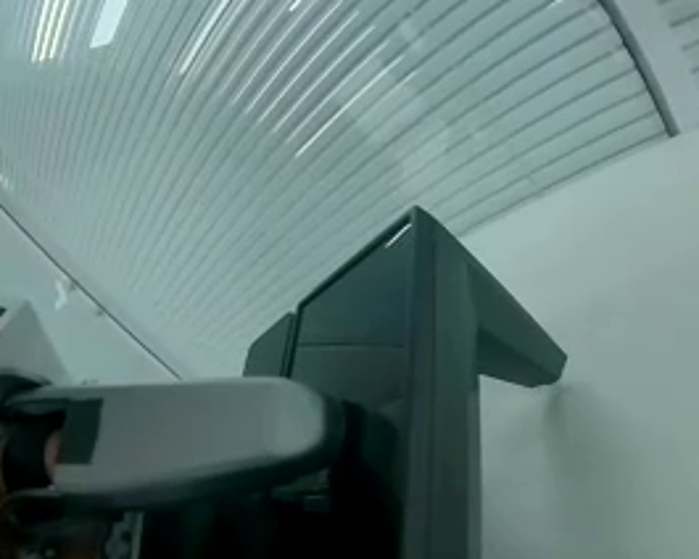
depth from camera for pixel (338, 220)
Roughly is fine.
~56cm

I need to know which of pixel (642, 462) and pixel (204, 349) is farther from the camera.
pixel (204, 349)

Which is nearer to us in this shot, pixel (196, 312) or pixel (315, 135)?
pixel (315, 135)

What's the depth of pixel (88, 417) in this frame? Roughly is fine.
~10cm

Along the viewing direction, how far away is pixel (167, 238)? Roughly is fine.
~72cm

